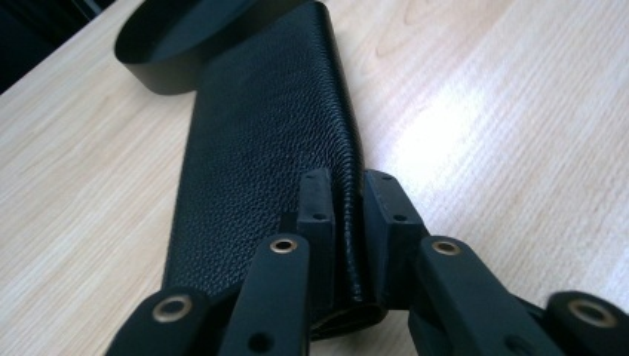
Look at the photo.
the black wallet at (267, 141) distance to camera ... 6.0 in.
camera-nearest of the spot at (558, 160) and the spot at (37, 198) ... The spot at (558, 160).
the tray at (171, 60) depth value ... 8.7 in.
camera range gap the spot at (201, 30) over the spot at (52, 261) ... 3.9 in.
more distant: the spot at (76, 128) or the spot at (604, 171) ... The spot at (76, 128).
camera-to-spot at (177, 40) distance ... 11.9 in.
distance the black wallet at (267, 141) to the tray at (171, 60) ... 4.8 in.
